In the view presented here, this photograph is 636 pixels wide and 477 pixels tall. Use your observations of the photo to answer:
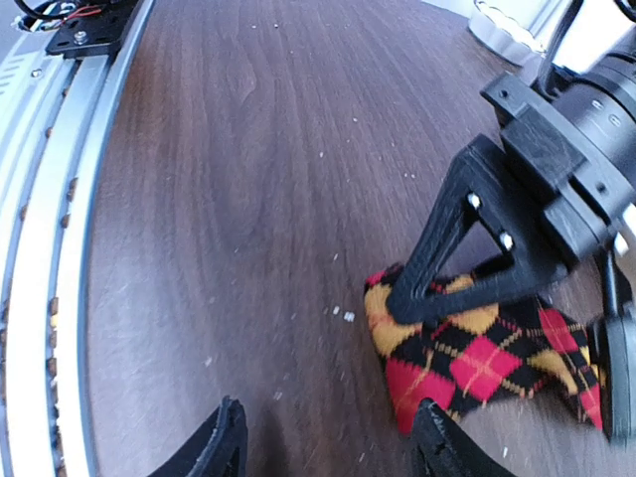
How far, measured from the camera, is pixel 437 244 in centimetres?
13.7

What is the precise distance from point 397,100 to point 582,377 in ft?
0.843

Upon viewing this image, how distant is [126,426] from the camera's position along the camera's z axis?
0.357 feet

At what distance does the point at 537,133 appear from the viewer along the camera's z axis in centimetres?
8.8

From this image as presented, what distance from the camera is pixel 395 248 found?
7.40 inches

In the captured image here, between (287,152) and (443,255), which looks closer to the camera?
(443,255)

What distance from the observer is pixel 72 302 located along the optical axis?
125mm

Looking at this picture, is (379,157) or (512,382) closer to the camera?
(512,382)

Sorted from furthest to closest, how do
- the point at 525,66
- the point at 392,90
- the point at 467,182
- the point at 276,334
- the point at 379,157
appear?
the point at 525,66
the point at 392,90
the point at 379,157
the point at 276,334
the point at 467,182

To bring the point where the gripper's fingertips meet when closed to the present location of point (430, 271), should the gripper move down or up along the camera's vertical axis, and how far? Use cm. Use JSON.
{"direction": "up", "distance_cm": 3.9}

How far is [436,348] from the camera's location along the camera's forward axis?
0.498 ft

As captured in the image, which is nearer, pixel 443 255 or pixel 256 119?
pixel 443 255

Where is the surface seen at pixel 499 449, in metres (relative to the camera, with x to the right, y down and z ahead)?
(0.098, 0.119, 0.144)

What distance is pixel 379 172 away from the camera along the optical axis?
0.700ft

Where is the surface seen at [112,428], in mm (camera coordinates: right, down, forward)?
(-88, 81, 106)

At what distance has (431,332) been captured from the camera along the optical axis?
6.23 inches

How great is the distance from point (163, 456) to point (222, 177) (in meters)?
0.143

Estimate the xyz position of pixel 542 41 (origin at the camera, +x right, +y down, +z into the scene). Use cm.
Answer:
(48.5, -43.2, 54.9)

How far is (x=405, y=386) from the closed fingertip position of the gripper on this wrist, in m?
0.051

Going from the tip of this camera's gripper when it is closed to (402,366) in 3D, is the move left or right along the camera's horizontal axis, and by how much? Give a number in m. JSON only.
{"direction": "right", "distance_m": 0.032}

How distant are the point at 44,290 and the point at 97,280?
3.0cm

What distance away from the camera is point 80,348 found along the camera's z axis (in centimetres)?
11.7

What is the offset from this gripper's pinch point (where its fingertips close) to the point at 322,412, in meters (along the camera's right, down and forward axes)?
(-0.002, 0.024, 0.043)

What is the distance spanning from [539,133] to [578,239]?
35 millimetres

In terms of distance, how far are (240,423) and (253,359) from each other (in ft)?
0.187

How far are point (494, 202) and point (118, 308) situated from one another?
0.540 feet

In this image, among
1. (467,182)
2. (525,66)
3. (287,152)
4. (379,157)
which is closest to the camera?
(467,182)
